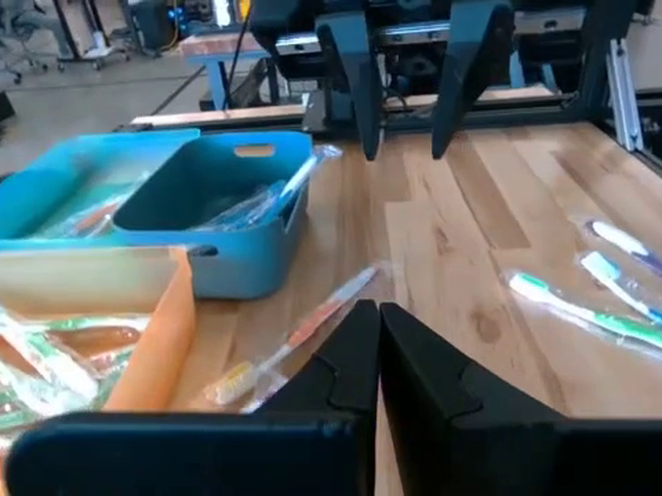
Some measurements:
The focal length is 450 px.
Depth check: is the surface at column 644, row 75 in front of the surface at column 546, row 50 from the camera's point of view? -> no
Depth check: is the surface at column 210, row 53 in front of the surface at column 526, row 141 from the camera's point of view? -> no
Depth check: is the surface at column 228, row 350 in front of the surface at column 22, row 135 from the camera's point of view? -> yes
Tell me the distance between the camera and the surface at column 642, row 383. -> around 282 mm
